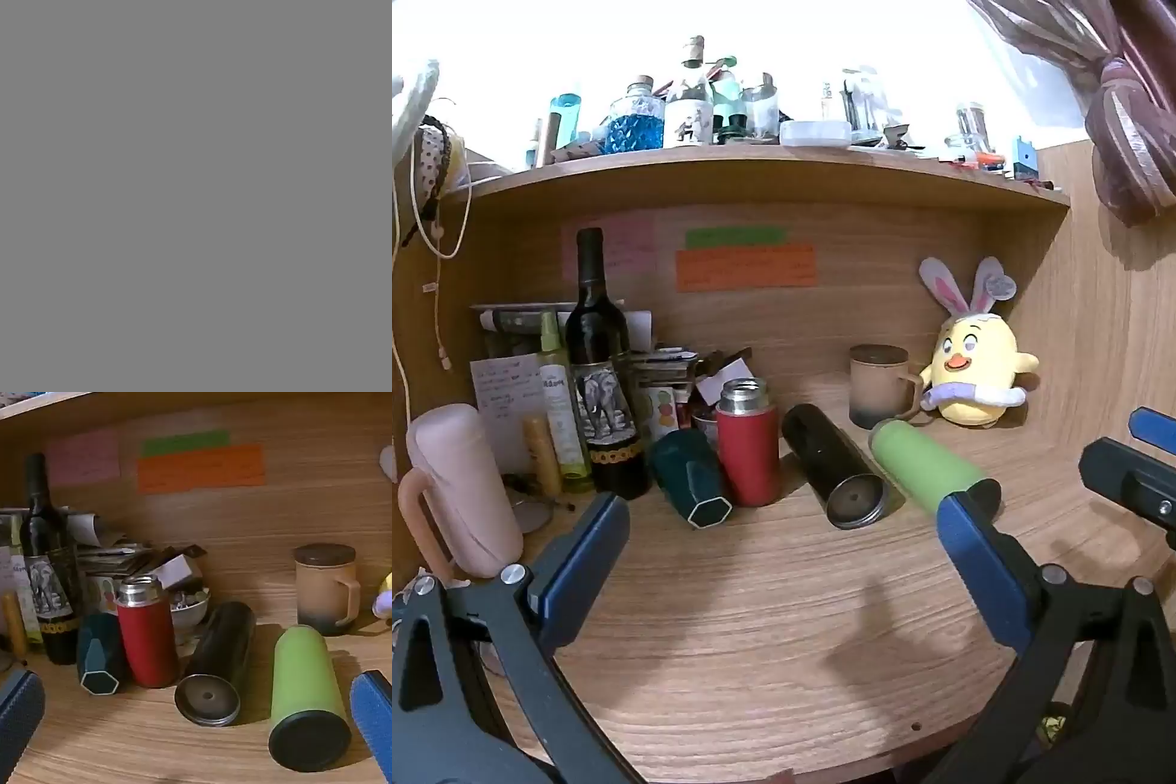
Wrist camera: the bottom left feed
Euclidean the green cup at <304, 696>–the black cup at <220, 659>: 4 inches
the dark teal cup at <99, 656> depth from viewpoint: 16 inches
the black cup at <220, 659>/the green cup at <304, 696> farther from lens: The black cup
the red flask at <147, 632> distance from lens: 16 inches
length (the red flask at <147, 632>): 5 inches
